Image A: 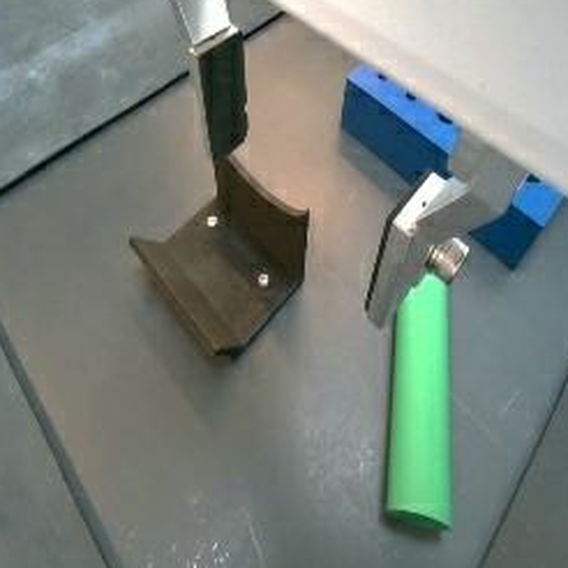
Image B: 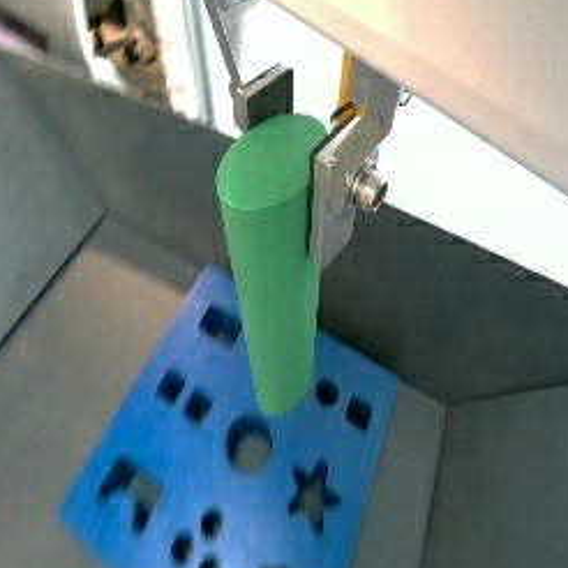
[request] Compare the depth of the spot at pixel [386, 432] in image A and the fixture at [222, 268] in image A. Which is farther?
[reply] the fixture at [222, 268] in image A
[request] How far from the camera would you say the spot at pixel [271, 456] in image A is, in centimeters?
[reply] 27.7 cm
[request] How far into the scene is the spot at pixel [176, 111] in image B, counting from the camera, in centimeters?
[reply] 38.4 cm
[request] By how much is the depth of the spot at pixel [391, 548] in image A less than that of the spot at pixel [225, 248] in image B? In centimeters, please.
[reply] 18.9 cm
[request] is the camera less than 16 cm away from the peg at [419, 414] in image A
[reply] nope
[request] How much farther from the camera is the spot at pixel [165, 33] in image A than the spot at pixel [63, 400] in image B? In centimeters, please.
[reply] 6.9 cm
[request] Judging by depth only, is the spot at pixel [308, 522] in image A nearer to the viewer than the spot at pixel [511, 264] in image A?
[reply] yep
